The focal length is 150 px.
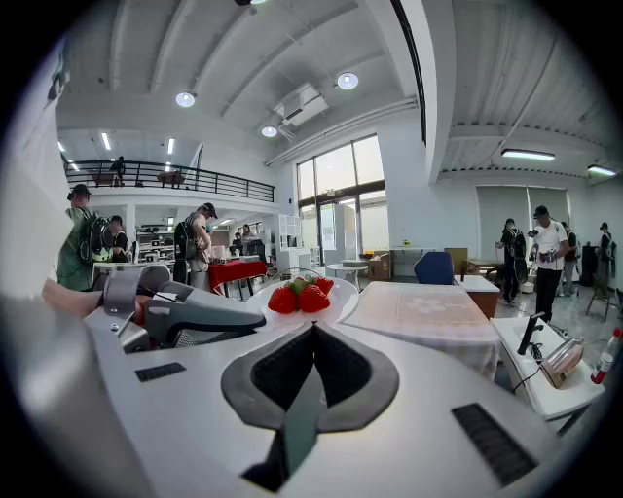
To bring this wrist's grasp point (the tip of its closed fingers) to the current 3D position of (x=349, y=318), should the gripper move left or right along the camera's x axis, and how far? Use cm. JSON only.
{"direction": "right", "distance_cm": 15.4}

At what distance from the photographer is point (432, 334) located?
37.5 cm

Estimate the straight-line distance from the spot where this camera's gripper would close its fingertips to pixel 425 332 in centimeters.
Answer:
54.2

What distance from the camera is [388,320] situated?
1.718 ft

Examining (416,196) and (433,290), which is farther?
(416,196)

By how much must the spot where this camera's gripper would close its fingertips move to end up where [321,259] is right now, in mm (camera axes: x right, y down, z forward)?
(266, 326, 5181)

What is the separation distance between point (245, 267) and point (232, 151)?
5503mm

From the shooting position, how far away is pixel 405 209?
3.431m

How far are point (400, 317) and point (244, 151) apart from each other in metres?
6.977

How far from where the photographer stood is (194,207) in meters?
4.005

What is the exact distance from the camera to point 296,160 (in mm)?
5426

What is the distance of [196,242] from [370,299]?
68.40 inches

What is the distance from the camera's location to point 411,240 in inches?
133.39

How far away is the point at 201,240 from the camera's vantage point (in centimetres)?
135.9

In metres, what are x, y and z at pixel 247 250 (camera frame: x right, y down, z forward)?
(-1.845, 0.046, 3.831)

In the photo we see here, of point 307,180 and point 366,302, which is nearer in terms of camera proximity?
point 366,302

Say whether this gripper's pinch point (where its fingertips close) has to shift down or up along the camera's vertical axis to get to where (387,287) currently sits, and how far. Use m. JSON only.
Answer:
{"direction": "down", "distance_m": 0.209}

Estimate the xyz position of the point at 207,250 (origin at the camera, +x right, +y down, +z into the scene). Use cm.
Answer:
(-127.8, 2.0, 152.8)

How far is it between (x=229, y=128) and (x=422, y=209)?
732.5cm

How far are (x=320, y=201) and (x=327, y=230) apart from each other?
3.579 ft

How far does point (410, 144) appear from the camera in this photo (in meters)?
3.103

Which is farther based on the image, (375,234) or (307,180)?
(307,180)

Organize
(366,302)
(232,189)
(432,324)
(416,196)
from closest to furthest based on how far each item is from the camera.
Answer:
(432,324) < (366,302) < (416,196) < (232,189)

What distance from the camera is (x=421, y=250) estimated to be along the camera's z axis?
10.231 ft

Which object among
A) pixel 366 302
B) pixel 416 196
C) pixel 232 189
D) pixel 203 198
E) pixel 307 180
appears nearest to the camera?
pixel 366 302

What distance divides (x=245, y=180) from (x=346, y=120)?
4.152 metres

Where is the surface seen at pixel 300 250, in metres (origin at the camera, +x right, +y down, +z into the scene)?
(-0.453, 0.053, 4.619)
